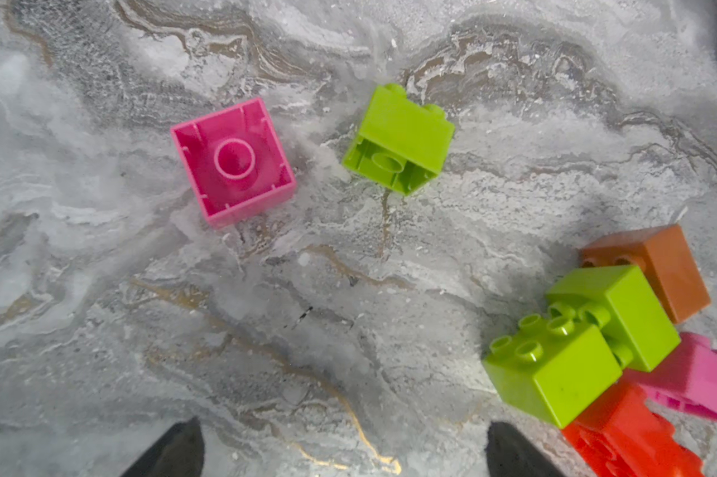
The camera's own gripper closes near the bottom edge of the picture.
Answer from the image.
**how far do I still have to push forward to be even with the lime brick at (x=606, y=297)
I need it in cm.**
4.9

**How far must I push the gripper forward so the fingertips line up with the pink brick at (x=227, y=144)? I need it in cm.**
6.2

**What direction, left or right, puts the gripper in line with the pink brick at (x=227, y=144)?**
left

**From the jaws, how far left or right is the lime brick at (x=606, y=297)? I need it in cm. Use signs: + is right.**
+9.5

**Is the lime brick at (x=606, y=297) higher or lower than the gripper's aim point in the wrist camera, and by what distance? I need it in cm. Count down as positive.**
-0.8

**Does the robot need to move its hand up or down, as its camera sees things, to point at the pink brick at (x=227, y=144)?**
up

